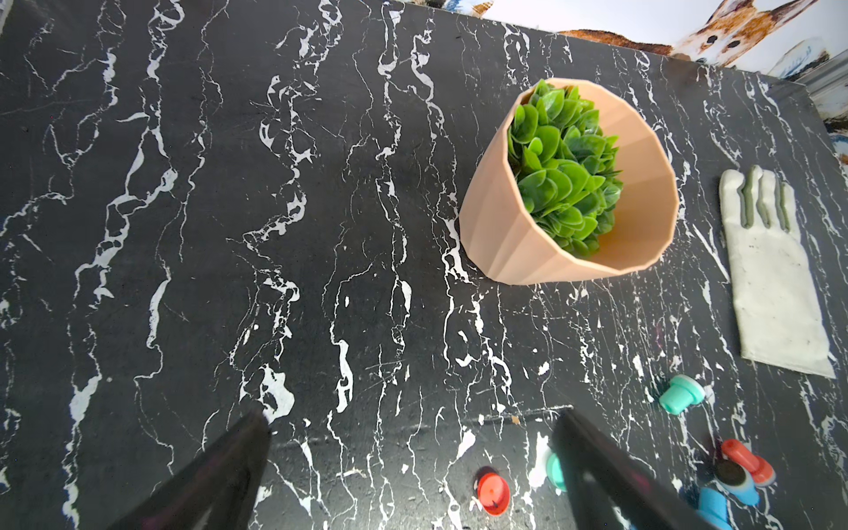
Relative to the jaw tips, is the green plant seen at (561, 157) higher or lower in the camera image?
higher
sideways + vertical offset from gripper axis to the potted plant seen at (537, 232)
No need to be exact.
7 centimeters right and 2 centimeters up
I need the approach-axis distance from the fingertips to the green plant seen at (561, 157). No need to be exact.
13 centimeters
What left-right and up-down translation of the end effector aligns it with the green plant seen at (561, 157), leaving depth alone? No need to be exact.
9 centimeters right and 6 centimeters up
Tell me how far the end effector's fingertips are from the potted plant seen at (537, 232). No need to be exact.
12 centimeters
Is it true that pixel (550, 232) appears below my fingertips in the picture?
no
